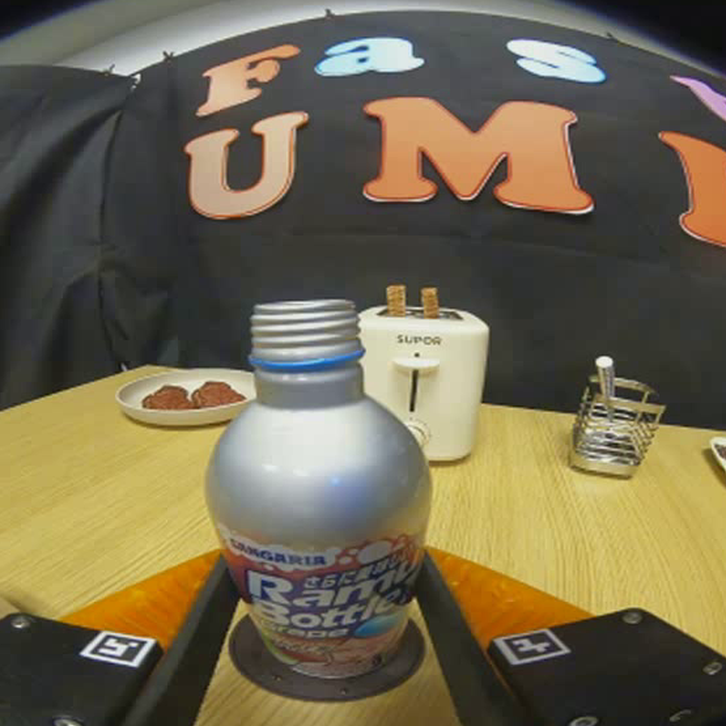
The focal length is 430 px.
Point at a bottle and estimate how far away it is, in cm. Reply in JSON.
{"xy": [318, 479], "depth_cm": 9.7}
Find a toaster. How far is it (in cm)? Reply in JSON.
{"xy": [428, 351], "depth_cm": 37.7}
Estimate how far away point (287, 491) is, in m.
0.10
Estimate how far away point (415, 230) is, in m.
0.58
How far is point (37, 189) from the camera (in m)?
0.58
